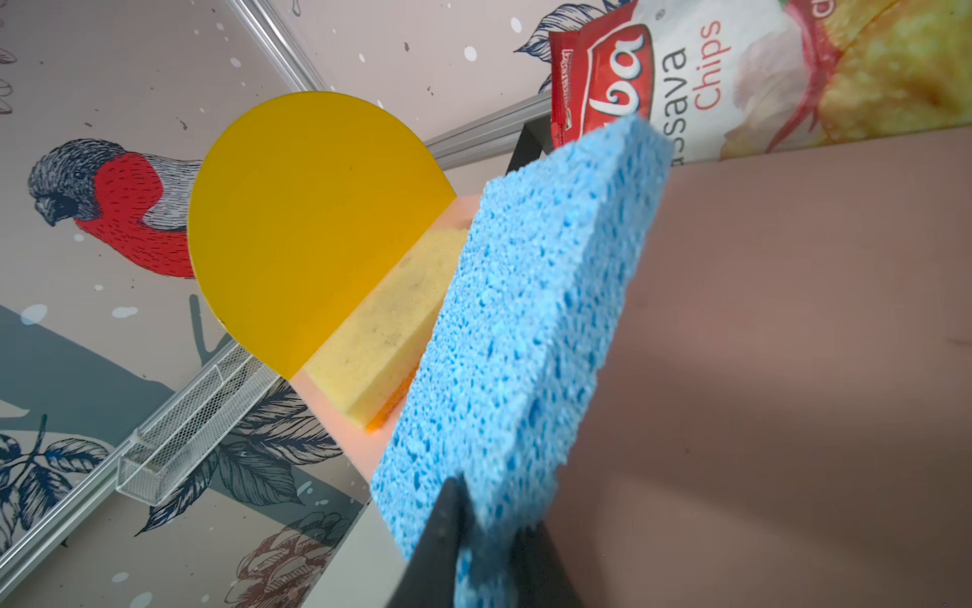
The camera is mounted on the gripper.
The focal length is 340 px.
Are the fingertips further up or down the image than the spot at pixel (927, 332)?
down
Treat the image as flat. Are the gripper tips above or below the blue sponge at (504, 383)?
below
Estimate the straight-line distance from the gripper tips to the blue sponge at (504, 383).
roughly 0.036 metres
